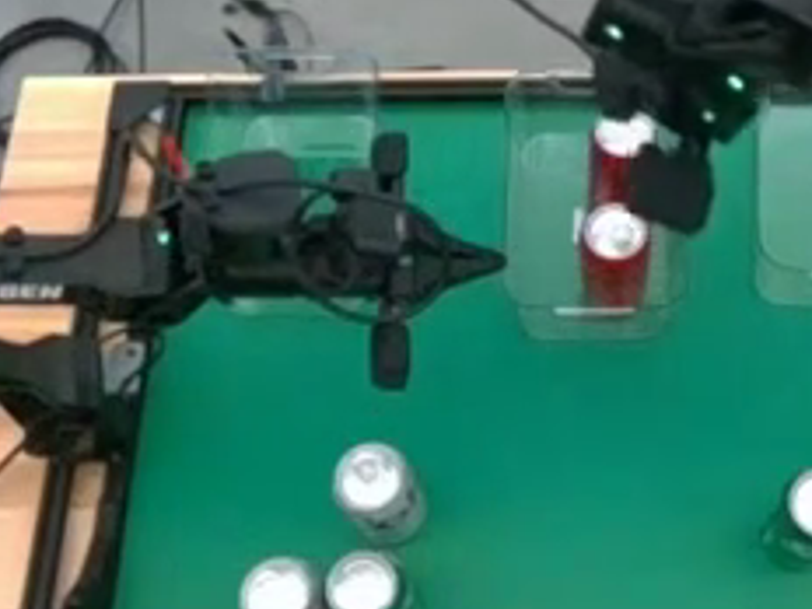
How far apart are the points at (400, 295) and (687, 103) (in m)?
0.246
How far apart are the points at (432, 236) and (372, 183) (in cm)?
7.6
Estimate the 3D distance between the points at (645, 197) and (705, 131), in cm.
6.5
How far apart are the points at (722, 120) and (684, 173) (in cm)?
4.7
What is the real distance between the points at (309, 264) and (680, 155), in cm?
27.5
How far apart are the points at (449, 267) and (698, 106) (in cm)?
21.8
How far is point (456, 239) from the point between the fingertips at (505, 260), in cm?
4.2
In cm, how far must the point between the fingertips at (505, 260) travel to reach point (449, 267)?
4.7
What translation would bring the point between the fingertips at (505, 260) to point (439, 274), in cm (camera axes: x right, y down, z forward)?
-4.7, 1.0, -3.0
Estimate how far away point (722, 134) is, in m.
0.801
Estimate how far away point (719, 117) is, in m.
0.765
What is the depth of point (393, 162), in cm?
82.7
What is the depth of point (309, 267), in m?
0.790
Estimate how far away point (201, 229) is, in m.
0.744
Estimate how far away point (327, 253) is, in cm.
79.7
